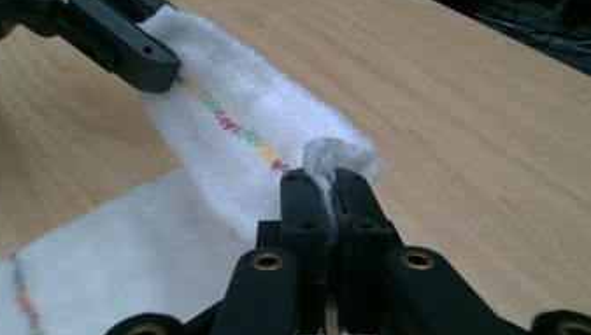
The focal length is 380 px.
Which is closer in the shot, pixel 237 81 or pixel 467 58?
pixel 237 81

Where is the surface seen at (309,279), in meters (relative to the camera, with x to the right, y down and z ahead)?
(0.003, 0.021, 0.073)

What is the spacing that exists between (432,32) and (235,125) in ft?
1.023

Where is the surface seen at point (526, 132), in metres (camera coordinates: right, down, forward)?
(0.171, -0.026, 0.284)

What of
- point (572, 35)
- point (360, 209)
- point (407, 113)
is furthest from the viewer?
point (572, 35)

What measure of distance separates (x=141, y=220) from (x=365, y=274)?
0.171m

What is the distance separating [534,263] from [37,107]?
1.103ft

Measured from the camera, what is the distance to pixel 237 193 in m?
0.105

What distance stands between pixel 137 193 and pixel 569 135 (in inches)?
11.98

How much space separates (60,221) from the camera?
0.210 meters

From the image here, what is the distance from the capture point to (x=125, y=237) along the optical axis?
0.204 m

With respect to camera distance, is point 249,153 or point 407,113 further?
point 407,113

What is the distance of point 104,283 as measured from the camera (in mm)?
187

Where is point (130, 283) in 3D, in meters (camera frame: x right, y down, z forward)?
(-0.082, 0.058, 0.187)

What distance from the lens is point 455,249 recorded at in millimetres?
215

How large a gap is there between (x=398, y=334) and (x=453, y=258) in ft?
0.528

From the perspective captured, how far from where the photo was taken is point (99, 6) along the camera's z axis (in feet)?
0.424

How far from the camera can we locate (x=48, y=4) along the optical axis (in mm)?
123

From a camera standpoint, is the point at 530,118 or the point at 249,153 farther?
the point at 530,118

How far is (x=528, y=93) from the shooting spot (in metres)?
0.315

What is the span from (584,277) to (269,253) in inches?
8.67

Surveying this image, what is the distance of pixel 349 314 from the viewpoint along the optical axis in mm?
74

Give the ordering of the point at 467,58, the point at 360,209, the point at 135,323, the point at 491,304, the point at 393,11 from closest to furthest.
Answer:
the point at 135,323 < the point at 360,209 < the point at 491,304 < the point at 467,58 < the point at 393,11
